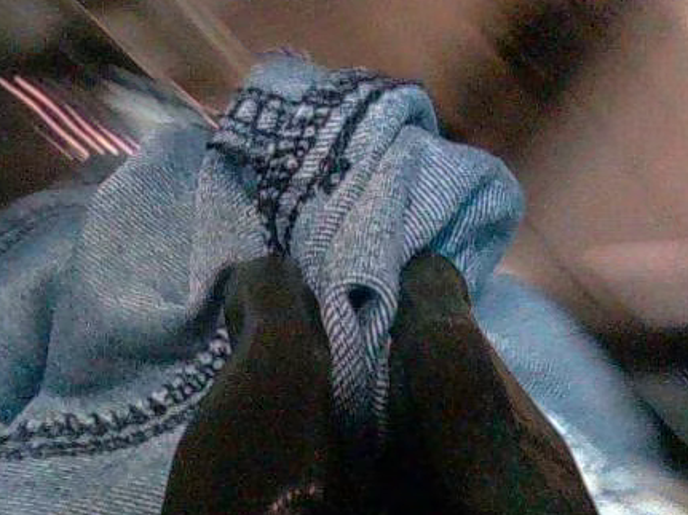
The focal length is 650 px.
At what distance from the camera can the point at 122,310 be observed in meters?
0.12

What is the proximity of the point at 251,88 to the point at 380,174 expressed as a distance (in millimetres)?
36

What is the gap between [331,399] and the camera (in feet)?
0.22

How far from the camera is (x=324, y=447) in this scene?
0.203ft

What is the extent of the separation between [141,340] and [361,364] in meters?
0.05

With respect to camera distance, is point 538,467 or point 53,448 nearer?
point 538,467

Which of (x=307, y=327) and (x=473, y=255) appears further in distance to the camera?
(x=473, y=255)

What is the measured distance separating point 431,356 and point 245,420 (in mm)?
21

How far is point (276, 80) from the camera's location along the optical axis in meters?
0.12

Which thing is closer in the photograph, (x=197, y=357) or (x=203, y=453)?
(x=203, y=453)

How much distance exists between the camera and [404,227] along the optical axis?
0.304ft

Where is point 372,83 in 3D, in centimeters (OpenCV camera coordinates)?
(0.5, -2.9, 10.9)

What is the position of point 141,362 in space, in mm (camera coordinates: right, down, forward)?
(-36, 18, 112)

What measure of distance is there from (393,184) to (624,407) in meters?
0.07

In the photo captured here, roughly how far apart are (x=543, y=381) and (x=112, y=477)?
74 mm

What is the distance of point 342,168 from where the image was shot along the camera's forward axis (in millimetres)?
98

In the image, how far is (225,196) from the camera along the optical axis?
110mm

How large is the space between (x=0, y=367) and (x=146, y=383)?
0.05 metres

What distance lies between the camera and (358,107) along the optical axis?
4.12 inches

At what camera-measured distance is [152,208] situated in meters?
0.12

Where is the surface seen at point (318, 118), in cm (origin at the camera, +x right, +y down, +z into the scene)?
(-0.4, -2.3, 10.6)
